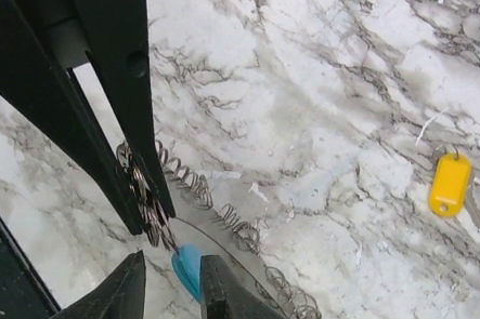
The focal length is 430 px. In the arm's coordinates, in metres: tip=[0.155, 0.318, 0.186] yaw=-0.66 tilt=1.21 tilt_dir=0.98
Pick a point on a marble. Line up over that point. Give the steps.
Marble: pixel (315, 72)
Going straight down, the gripper lands at: (220, 308)
Error right in the image: about 0.086 m
Error up in the image: about 0.186 m
Image right, in the arm's axes = (cos(yaw), sin(yaw)) = (cos(-0.66), sin(-0.66)) = (0.790, -0.613)
Image up, in the arm's axes = (-sin(yaw), cos(yaw)) = (0.613, 0.790)
Move = error right * image right + error up * image up = 0.086 * (0.790, -0.613) + 0.186 * (0.613, 0.790) = (0.182, 0.094) m
Goal = tip + move = (0.155, 0.318) + (0.182, 0.094) = (0.337, 0.412) m
Distance to move = sqrt(0.182^2 + 0.094^2) = 0.205 m
Lined up to begin with (within 0.02 m)? 0.205 >= 0.02, so no
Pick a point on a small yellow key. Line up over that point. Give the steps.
Small yellow key: pixel (453, 172)
Going straight down, the gripper lands at: (220, 308)
Error right in the image: about 0.172 m
Error up in the image: about 0.089 m
Image right, in the arm's axes = (cos(yaw), sin(yaw)) = (cos(-0.66), sin(-0.66)) = (0.790, -0.613)
Image up, in the arm's axes = (-sin(yaw), cos(yaw)) = (0.613, 0.790)
Move = error right * image right + error up * image up = 0.172 * (0.790, -0.613) + 0.089 * (0.613, 0.790) = (0.190, -0.035) m
Goal = tip + move = (0.155, 0.318) + (0.190, -0.035) = (0.345, 0.283) m
Distance to move = sqrt(0.190^2 + (-0.035)^2) = 0.193 m
Lined up to begin with (within 0.02 m)? 0.193 >= 0.02, so no
